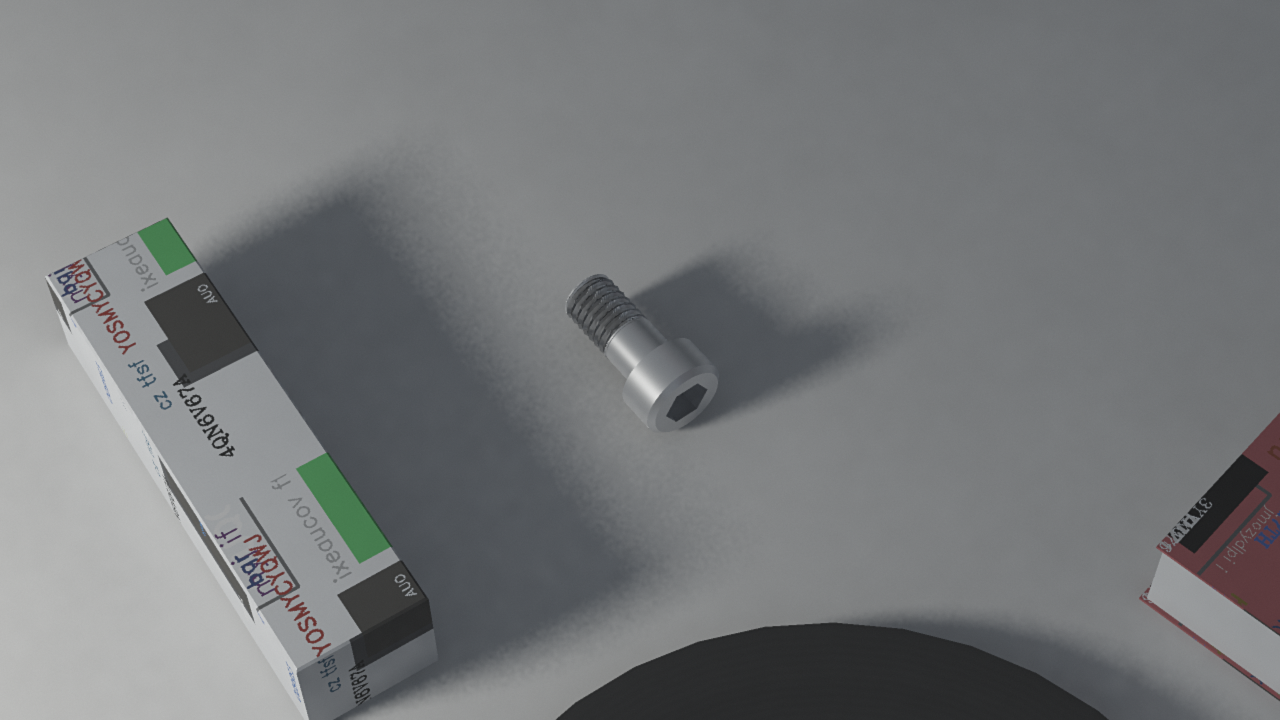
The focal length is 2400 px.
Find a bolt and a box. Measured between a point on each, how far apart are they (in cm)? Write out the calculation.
Bolt: at (644, 356), depth ≈ 81.6 cm
Box: at (244, 473), depth ≈ 77.0 cm
Offset across the image ≈ 13.4 cm
Depth offset = 81.6 − 77.0 = 4.6 cm
Straight-line distance = √(offset across the image² + depth offset²) = √(13.4² + 4.6²) = 14.2 cm
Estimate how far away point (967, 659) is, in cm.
76.1
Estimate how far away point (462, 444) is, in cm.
82.5
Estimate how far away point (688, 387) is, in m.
0.81
